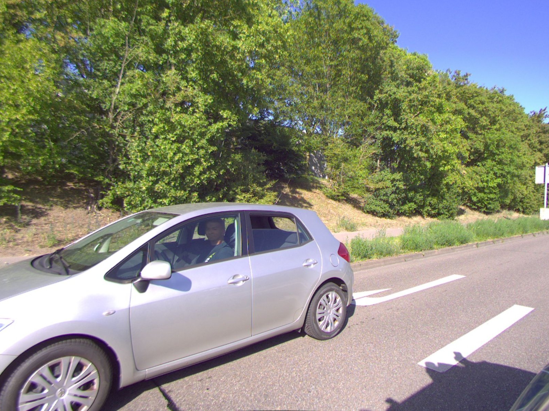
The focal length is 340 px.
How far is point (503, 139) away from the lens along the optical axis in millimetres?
27828

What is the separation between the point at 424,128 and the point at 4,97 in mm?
16061

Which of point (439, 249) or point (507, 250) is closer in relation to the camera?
point (439, 249)

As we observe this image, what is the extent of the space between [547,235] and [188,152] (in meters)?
18.1

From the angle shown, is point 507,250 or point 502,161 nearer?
point 507,250

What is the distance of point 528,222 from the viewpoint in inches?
663

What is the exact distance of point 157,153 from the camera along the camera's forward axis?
31.9 ft

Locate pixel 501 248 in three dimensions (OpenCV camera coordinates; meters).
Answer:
(7.87, 1.45, 11.74)

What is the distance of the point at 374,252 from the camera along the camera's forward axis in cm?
886

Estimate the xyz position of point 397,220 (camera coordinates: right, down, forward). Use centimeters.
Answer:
(643, 77, 1774)

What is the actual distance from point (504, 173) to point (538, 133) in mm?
10555

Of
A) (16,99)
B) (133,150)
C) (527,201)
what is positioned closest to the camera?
(16,99)

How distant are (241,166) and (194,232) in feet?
27.1

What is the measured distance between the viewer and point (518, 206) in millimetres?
33537

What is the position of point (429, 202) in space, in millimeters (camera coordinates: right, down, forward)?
(9339, -165, 20451)

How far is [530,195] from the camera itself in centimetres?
3336

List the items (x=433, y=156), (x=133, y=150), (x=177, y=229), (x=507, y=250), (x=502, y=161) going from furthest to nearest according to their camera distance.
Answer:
(x=502, y=161) > (x=433, y=156) > (x=507, y=250) > (x=133, y=150) > (x=177, y=229)

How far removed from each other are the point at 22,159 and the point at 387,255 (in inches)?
387

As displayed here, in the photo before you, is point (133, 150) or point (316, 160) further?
point (316, 160)

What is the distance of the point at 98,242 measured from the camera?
2.99 meters

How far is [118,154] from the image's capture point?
1091 cm

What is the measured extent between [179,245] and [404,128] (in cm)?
1462

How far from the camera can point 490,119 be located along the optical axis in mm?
26405
